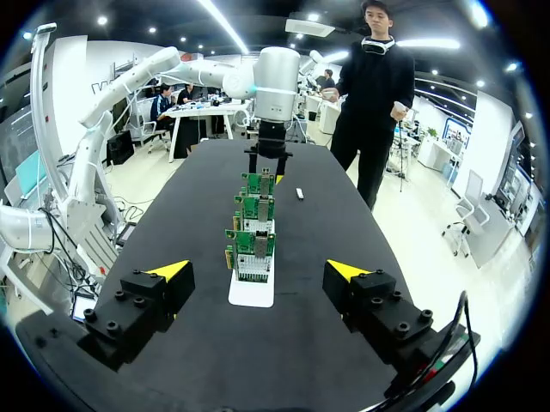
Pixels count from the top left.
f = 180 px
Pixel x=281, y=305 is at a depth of 28.1 centimetres.
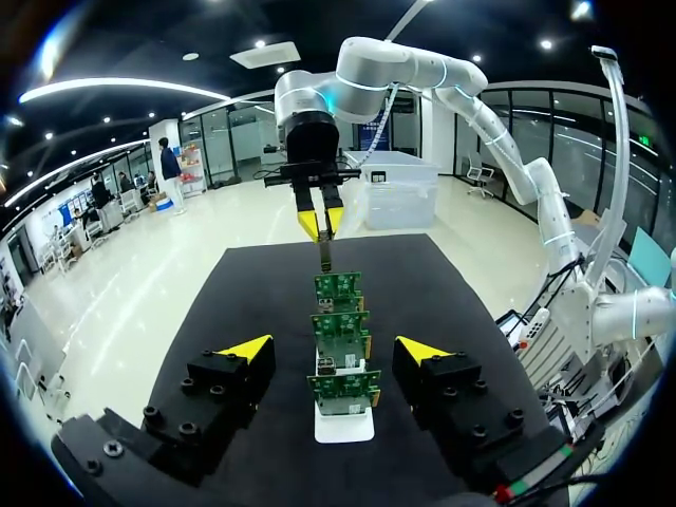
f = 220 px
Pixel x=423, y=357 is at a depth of 8.1 centimetres.
